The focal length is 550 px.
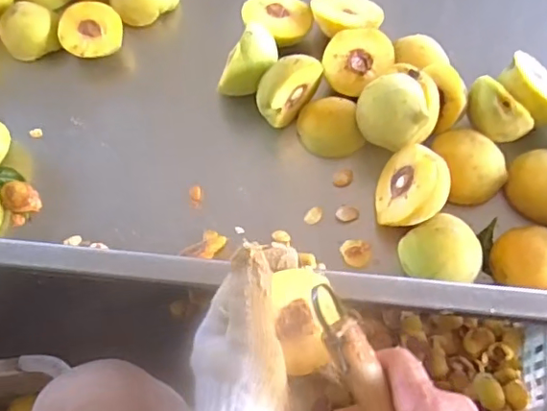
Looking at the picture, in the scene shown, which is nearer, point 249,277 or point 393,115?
point 249,277

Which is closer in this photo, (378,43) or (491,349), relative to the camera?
(378,43)

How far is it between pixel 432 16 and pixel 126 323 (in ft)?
2.14

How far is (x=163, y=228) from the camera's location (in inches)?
18.65

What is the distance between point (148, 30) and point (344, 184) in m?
0.27

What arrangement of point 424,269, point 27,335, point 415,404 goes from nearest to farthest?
point 415,404, point 424,269, point 27,335

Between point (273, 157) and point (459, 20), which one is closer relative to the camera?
point (273, 157)

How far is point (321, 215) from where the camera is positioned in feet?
1.57

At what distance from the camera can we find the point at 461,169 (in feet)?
1.48

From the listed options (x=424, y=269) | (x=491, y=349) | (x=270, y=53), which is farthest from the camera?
(x=491, y=349)

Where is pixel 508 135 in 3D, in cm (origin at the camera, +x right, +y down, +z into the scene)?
(19.7, -5.8, 46.5)

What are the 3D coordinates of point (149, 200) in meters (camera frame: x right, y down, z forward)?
(-0.109, -0.005, 0.485)

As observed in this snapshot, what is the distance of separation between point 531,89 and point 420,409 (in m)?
0.29

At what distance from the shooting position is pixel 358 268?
452 mm

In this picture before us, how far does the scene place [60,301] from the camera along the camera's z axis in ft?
2.91

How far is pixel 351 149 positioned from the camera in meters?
0.50

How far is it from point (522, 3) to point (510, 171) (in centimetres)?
22.8

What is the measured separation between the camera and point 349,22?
1.688 ft

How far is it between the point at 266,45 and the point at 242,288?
26.6cm

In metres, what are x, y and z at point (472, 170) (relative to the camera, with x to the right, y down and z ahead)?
(0.161, -0.028, 0.448)

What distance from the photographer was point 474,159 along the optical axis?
448 millimetres

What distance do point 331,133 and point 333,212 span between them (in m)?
0.07

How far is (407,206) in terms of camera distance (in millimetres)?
435
